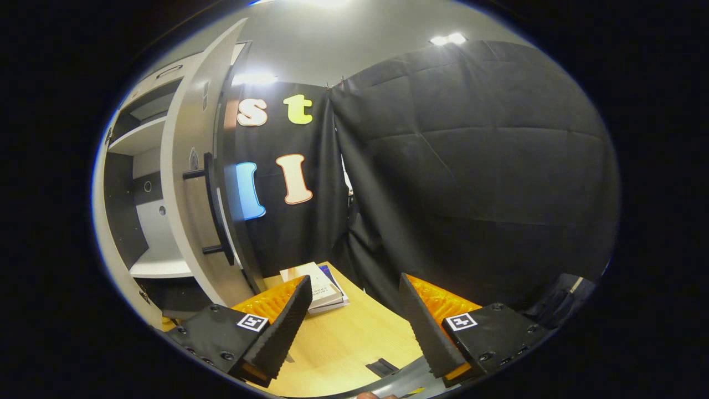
**Is point (x=413, y=74) more remote from the camera than point (x=296, y=213)? Reply YES or NO.**
NO

**Depth check: which is nearer the camera, point (x=368, y=198) or point (x=425, y=167)?**
point (x=425, y=167)

**Which is closer to the camera if you compare point (x=477, y=235) and point (x=287, y=266)?**
point (x=477, y=235)

**Less than 2000 millimetres between the lens and point (x=266, y=264)? Reply YES or NO.**
YES

**Distance of point (x=296, y=213) relative to point (x=266, y=264), in millimetres? Leave out the unit.**
376

